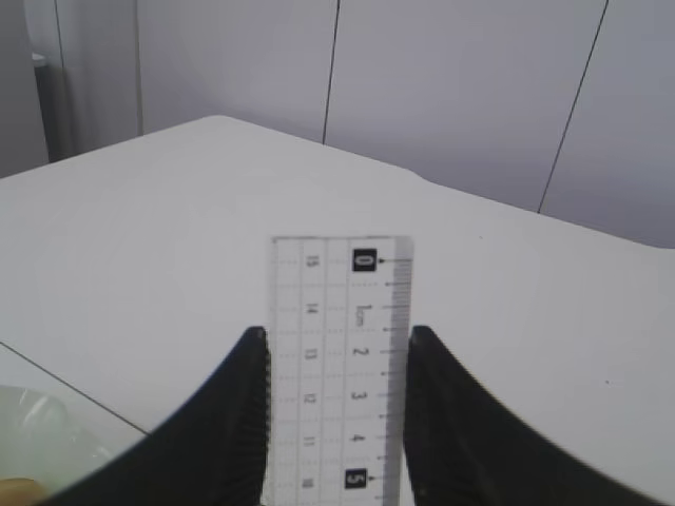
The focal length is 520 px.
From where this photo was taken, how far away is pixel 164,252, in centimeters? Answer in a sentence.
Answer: Measured from the camera, pixel 164,252 is 55.4 cm away.
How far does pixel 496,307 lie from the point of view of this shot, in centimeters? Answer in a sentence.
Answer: The estimated depth of pixel 496,307 from the camera is 52.1 cm.
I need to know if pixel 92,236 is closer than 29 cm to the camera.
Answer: no
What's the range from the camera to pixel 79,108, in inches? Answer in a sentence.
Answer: From the lens, pixel 79,108 is about 53.1 in away.
